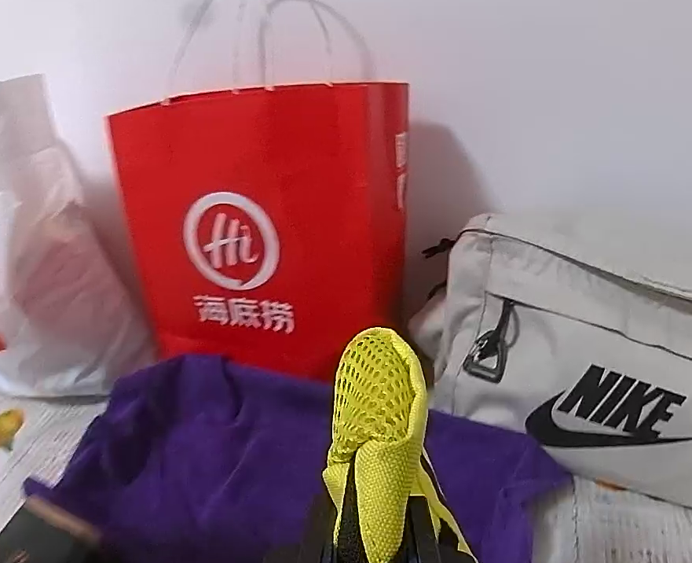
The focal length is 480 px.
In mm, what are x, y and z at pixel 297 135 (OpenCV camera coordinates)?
(-34, -104, 331)

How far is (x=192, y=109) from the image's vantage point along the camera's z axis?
34.2 centimetres

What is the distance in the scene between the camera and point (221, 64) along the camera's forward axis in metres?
0.445

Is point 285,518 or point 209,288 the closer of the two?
point 285,518

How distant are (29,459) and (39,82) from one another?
1.155 ft

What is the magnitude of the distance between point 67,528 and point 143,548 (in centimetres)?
5.7

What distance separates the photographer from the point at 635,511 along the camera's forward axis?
301 mm

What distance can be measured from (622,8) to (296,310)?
40.9 centimetres

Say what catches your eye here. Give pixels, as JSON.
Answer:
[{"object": "yellow mesh pouch", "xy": [379, 434]}]

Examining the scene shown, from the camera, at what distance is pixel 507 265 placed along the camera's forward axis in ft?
1.170

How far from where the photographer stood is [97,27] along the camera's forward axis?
17.48 inches

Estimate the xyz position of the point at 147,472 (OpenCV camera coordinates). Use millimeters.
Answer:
(-168, 150, 354)

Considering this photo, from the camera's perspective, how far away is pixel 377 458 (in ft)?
0.312

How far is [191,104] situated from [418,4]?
0.218 meters

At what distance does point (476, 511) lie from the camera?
308 millimetres

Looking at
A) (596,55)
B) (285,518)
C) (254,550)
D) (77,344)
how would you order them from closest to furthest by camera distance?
1. (254,550)
2. (285,518)
3. (596,55)
4. (77,344)

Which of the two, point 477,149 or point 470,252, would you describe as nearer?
point 470,252

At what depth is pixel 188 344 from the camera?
0.454 metres
